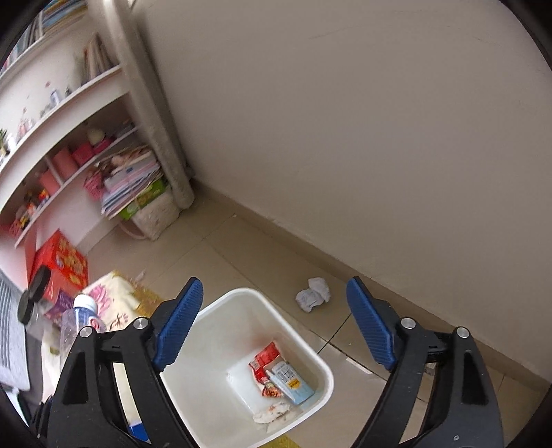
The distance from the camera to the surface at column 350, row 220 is forty-two centimetres.
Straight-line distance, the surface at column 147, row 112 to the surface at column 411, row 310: one hundred five centimetres.
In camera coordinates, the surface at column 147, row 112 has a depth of sixty-one centimetres.
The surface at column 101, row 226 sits ninety-eight centimetres from the camera.
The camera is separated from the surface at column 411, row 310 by forty-one centimetres.
